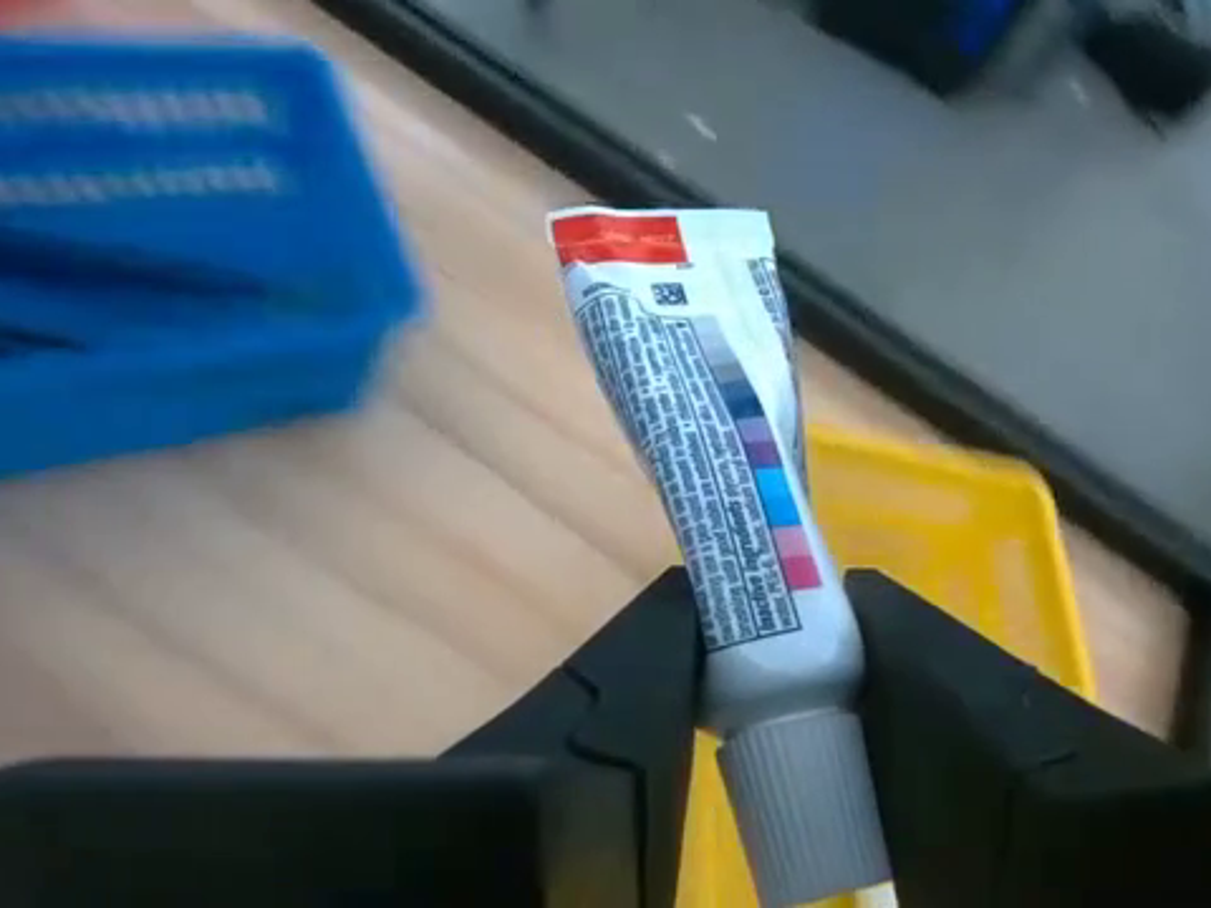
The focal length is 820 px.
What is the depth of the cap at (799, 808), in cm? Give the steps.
Real size ≈ 1.5 cm
Endpoints: (737, 824), (871, 791)
Size in the image = √((871 - 737)² + (824 - 791)²) = 138 px
Distance = focal length · real size / size in the image = 820 · 1.5 / 138 = 8.9 cm
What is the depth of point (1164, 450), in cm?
176.8
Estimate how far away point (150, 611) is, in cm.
21.1
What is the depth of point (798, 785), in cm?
8.8
